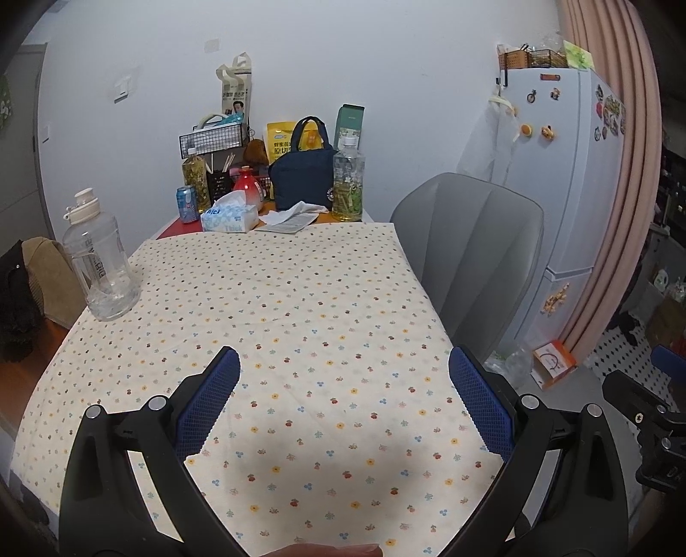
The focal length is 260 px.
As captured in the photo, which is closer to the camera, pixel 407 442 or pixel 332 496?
pixel 332 496

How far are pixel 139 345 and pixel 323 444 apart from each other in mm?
307

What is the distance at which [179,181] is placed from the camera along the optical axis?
3.146 ft

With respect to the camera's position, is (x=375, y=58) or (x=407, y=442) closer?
(x=407, y=442)

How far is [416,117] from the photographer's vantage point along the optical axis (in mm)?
980

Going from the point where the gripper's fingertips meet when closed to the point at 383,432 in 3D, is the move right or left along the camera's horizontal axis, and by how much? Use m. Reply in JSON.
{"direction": "right", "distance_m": 0.042}

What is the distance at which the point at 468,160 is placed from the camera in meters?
1.07

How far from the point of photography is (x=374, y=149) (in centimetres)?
104.2

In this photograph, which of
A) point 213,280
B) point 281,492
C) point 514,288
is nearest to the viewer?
point 281,492

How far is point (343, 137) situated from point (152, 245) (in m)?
0.78

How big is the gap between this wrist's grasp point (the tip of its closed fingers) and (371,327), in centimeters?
24.9

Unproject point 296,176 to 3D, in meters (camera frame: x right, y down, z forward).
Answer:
(-0.135, -0.289, 0.734)

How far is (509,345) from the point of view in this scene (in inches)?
37.35

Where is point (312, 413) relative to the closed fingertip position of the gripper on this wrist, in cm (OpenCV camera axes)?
(-3.2, 11.4, 12.2)

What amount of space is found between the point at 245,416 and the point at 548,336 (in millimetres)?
1499

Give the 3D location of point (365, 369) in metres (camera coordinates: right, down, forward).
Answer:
(0.028, 0.116, 0.308)

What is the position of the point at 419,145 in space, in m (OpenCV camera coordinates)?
(0.345, -0.578, 1.050)

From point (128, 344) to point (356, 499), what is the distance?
37.9 cm

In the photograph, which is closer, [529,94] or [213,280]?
[213,280]

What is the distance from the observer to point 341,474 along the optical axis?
0.19 metres

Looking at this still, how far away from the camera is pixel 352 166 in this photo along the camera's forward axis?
25.93 inches

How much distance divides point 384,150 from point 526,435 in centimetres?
116.5

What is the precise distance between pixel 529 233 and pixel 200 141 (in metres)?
1.09

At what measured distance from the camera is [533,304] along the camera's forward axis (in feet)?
3.12

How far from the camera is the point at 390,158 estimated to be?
42.16 inches

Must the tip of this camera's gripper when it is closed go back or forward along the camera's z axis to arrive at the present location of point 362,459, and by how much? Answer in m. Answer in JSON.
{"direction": "forward", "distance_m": 0.077}

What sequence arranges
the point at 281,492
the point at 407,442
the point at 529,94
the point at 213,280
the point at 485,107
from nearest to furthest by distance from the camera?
1. the point at 281,492
2. the point at 407,442
3. the point at 213,280
4. the point at 529,94
5. the point at 485,107
